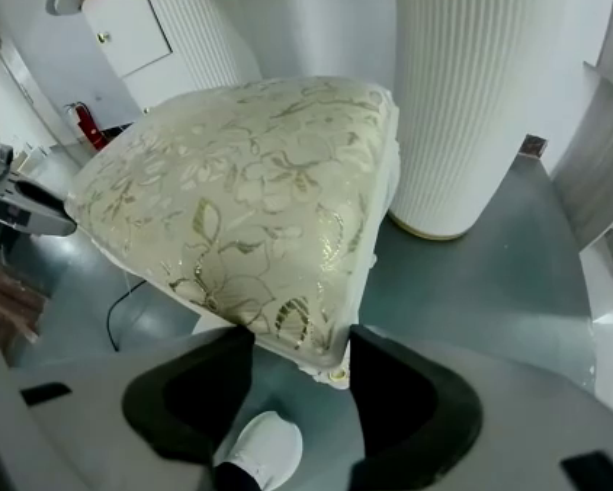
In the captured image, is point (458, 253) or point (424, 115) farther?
point (458, 253)

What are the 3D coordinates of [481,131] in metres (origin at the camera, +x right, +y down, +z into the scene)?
(0.281, -0.170, 0.266)

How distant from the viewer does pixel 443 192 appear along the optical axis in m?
0.382

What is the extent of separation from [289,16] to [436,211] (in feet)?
2.416

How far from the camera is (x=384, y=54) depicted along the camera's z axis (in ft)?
1.715

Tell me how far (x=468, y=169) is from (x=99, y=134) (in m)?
2.300

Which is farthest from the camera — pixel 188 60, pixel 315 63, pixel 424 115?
pixel 315 63

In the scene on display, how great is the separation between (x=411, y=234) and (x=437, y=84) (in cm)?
32.2

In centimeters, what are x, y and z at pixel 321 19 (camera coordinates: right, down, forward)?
(5.9, -70.0, 47.2)

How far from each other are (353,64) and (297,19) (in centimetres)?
24.3

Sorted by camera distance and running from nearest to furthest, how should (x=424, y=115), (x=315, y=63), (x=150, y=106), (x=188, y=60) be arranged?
(x=424, y=115) < (x=188, y=60) < (x=150, y=106) < (x=315, y=63)

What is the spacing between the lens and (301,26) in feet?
1.651

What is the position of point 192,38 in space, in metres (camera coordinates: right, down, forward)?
(-0.251, -0.450, 0.317)

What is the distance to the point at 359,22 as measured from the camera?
45.4 cm

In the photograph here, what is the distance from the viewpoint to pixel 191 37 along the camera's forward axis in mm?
313

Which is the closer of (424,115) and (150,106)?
(424,115)

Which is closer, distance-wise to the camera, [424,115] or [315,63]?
[424,115]

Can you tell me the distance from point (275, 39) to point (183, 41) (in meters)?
0.395

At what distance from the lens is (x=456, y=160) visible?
320mm

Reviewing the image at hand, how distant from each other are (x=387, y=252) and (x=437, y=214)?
0.137 m

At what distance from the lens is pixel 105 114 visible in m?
1.076

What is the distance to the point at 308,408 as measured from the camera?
360 mm

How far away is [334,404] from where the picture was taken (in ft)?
1.172
